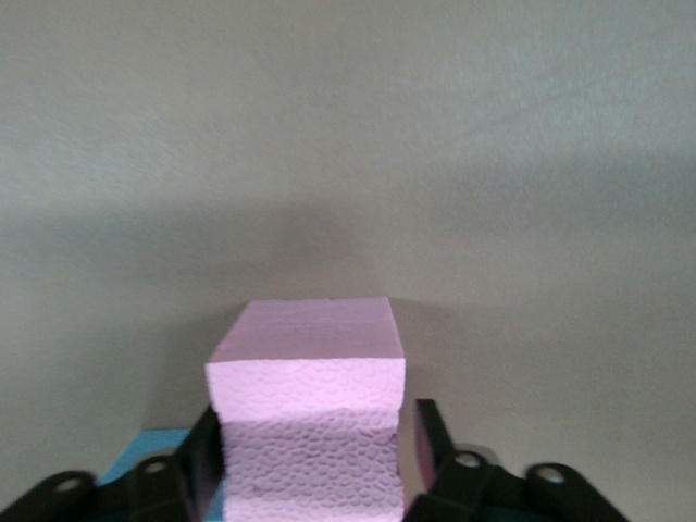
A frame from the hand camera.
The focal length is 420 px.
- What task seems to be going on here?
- picking up or placing a block
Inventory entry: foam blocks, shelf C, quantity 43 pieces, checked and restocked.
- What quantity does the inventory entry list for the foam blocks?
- 43 pieces
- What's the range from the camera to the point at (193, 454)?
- 4.7 inches
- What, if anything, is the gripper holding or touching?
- A pink block is between its jaws, though it isn't clear whether both jaws are touching it.
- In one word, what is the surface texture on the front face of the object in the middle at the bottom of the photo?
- bumpy
